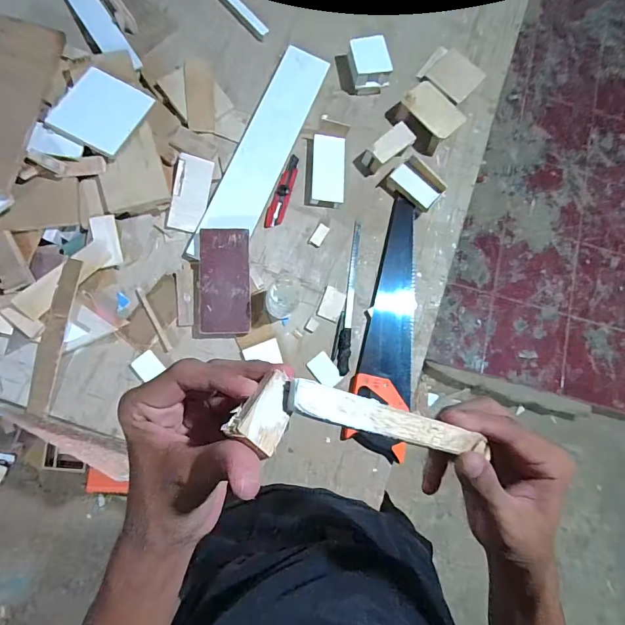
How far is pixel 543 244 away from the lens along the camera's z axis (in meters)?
1.481

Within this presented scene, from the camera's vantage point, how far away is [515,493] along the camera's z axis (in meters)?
0.261

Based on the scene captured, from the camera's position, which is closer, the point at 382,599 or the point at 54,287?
the point at 382,599

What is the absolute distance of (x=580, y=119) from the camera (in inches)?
60.06

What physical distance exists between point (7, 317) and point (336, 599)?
2.217ft

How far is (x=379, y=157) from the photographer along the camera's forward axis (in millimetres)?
771

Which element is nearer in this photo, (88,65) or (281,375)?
(281,375)

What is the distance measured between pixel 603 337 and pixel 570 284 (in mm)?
217

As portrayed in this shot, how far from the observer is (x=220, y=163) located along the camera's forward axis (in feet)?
2.544

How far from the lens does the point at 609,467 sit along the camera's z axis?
56.63 inches

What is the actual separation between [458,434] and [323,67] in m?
0.830

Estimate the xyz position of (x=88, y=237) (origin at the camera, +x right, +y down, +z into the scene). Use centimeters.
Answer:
(-40.6, -13.5, 71.1)

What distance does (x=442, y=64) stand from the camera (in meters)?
0.877

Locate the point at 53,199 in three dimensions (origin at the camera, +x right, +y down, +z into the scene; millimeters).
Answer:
(-461, -201, 696)

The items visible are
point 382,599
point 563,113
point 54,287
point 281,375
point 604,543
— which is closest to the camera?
point 281,375

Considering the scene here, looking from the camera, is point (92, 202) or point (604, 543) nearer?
point (92, 202)

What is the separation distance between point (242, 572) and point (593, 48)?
2137 millimetres

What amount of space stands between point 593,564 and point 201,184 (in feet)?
5.809

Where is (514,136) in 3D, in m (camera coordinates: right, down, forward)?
(0.788, -0.686, 1.527)

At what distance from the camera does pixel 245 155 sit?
2.586ft

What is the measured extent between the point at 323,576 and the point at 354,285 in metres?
0.521

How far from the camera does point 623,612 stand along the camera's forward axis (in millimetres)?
1348

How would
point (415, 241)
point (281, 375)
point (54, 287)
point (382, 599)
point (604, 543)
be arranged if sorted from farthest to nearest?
point (604, 543)
point (415, 241)
point (54, 287)
point (382, 599)
point (281, 375)
